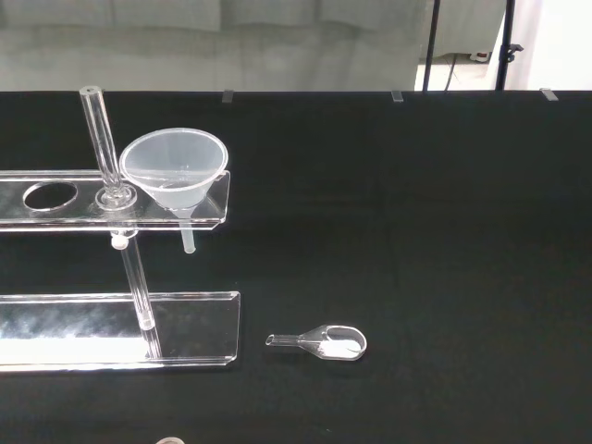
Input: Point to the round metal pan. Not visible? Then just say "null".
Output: null
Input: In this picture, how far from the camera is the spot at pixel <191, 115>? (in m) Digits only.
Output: 0.960
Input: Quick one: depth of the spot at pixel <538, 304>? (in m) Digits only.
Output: 0.659
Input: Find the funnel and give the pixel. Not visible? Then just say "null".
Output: <175, 168>
